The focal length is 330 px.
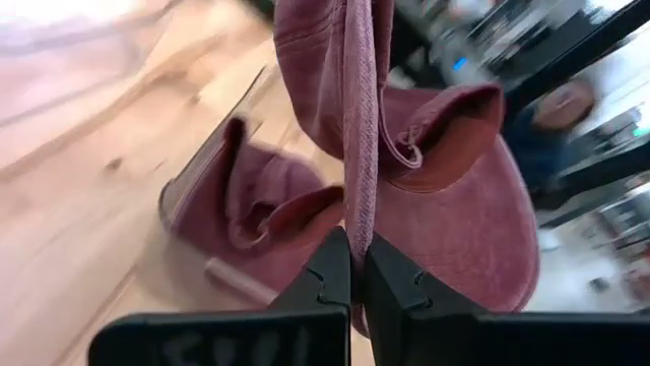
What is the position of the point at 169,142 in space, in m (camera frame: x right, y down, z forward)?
(-0.156, -0.043, 0.322)

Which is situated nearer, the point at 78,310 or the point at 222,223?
the point at 78,310

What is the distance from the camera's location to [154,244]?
26.7 centimetres

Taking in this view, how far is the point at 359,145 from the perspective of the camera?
9.7 cm

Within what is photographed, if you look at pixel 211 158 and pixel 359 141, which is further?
pixel 211 158

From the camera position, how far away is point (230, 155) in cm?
31.6

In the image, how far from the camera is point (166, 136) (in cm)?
32.4

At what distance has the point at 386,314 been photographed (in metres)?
0.072

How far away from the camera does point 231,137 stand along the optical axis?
0.315 meters

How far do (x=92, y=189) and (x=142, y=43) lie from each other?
0.195 metres

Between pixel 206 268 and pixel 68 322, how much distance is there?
0.097 metres

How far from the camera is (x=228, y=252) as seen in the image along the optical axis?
292 millimetres

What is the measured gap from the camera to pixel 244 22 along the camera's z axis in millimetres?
507

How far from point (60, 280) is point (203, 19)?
37.3 cm

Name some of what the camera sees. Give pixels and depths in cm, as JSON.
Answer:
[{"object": "hat", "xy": [358, 193], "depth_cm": 9.5}]

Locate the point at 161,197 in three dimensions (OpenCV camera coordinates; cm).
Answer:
(-14.7, 1.0, 29.1)

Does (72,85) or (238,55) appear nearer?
(72,85)

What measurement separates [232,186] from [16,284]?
0.165 metres
